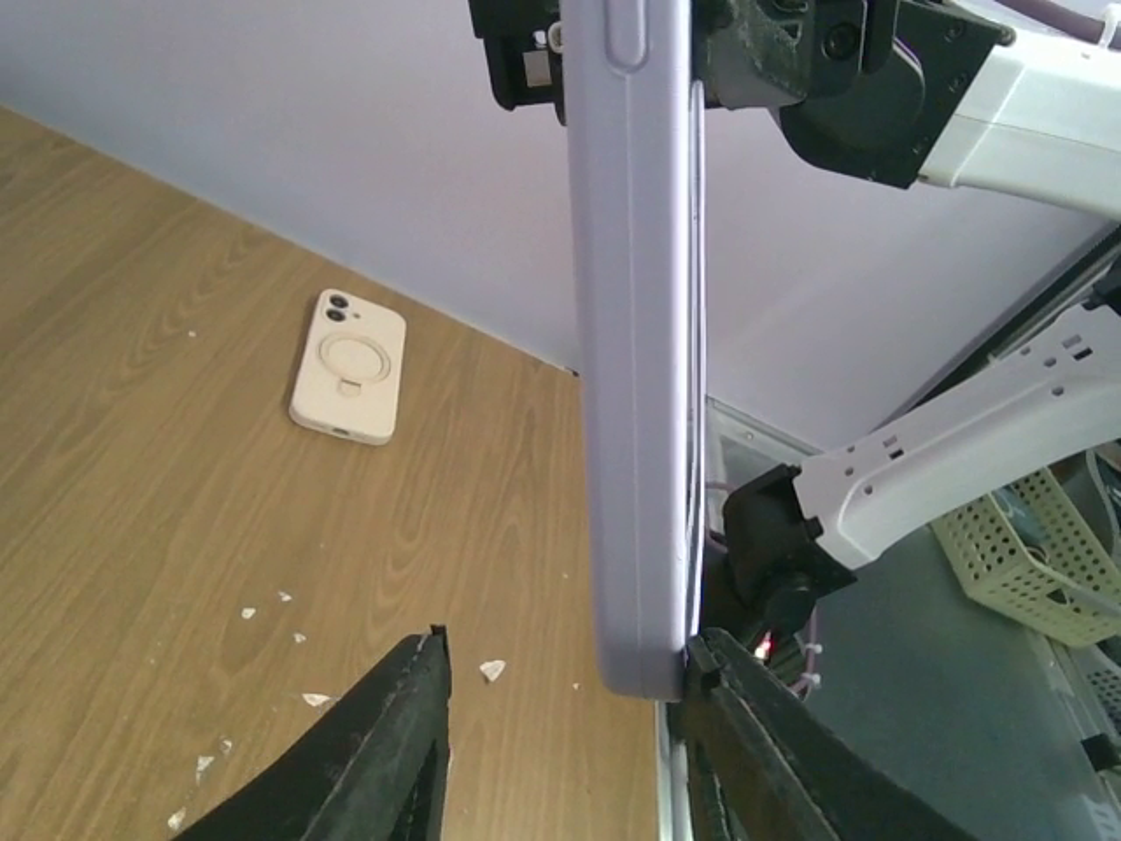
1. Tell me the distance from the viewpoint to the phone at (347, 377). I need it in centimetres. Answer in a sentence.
The phone at (347, 377) lies at roughly 52.4 centimetres from the camera.
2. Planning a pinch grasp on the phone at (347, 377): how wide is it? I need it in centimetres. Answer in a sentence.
Side to side, the width of the phone at (347, 377) is about 7.5 centimetres.
